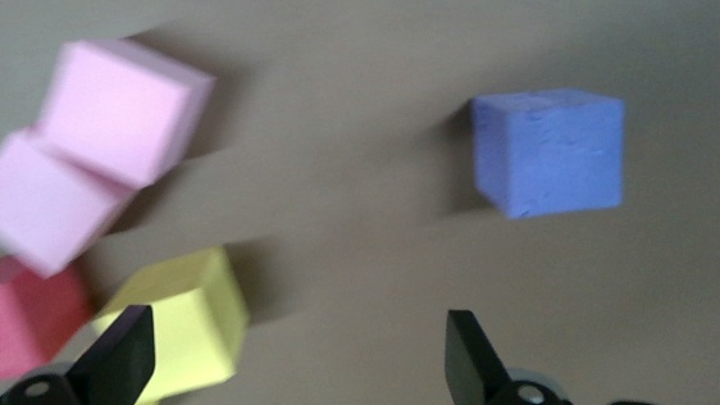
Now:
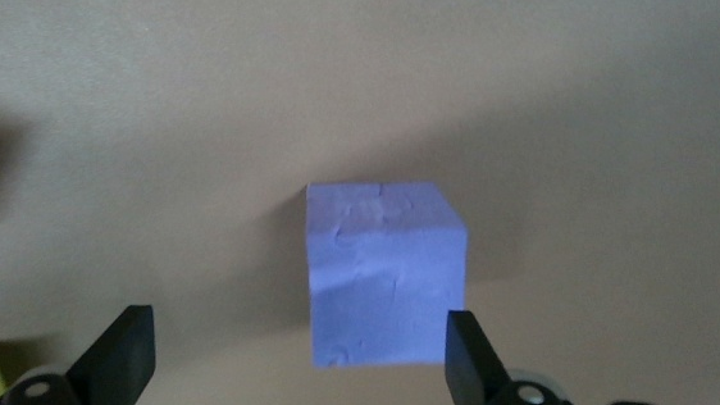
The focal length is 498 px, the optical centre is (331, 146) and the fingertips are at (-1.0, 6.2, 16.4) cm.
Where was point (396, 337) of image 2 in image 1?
[573, 189]
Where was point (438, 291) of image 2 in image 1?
[603, 151]
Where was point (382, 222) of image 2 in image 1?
[554, 105]
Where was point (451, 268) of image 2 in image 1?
[612, 132]
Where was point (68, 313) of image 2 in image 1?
[285, 218]
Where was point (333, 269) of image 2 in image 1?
[527, 139]
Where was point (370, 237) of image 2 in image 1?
[553, 112]
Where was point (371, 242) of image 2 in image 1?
[554, 116]
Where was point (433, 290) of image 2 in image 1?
[599, 150]
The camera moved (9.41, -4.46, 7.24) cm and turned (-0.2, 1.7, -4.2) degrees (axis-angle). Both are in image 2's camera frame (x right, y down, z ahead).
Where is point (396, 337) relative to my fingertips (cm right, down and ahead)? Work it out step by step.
In image 1: (573, 189)
Lens distortion: small
Corrected for the turn = (573, 189) rotated by (0.2, -1.7, 4.2) degrees = (551, 203)
Shift in x = 551 - 396 = 155 px
Pixels from centre = 551 - 331 = 220 px
Depth = (focal length · move right - pixels from centre · move ahead) / shift = (498 · 9.41 - 220 · 7.24) / 155 = (4686.18 - 1592.8) / 155 = 3093.38 / 155 = 20.0 cm
Right of the camera = (x - centre x) · depth / focal length = (396 - 331) · 20.0 / 498 = 2.6 cm
Down from the camera = (y - centre y) · depth / focal length = (337 - 146) · 20.0 / 498 = 7.7 cm
From the fingertips = (right, down, depth) - fingertips = (2.6, 7.7, 20.0) - (-1.0, 6.2, 16.4) = (3.6, 1.5, 3.6) cm
Between the fingers? no
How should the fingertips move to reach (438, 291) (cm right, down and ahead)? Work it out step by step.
In image 1: (603, 151)
Lens distortion: small
Corrected for the turn = (603, 151) rotated by (0.2, -1.7, 4.2) degrees = (583, 168)
Shift in x = 583 - 438 = 145 px
Pixels from centre = 583 - 331 = 252 px
Depth = (focal length · move right - pixels from centre · move ahead) / shift = (498 · 9.41 - 252 · 7.24) / 145 = (4686.18 - 1824.48) / 145 = 2861.7 / 145 = 19.7 cm
Right of the camera = (x - centre x) · depth / focal length = (438 - 331) · 19.7 / 498 = 4.2 cm
Down from the camera = (y - centre y) · depth / focal length = (291 - 146) · 19.7 / 498 = 5.7 cm
From the fingertips = (right, down, depth) - fingertips = (4.2, 5.7, 19.7) - (-1.0, 6.2, 16.4) = (5.2, -0.5, 3.3) cm
Between the fingers? no
